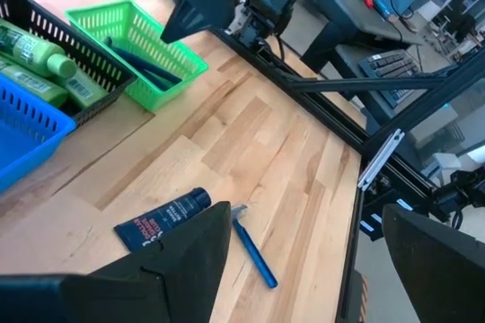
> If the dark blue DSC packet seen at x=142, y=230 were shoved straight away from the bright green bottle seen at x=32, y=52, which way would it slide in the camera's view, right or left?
Right.
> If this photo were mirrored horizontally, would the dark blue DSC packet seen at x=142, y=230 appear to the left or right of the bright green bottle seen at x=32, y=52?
Left.
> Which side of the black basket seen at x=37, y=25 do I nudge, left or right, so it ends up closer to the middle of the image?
Left.
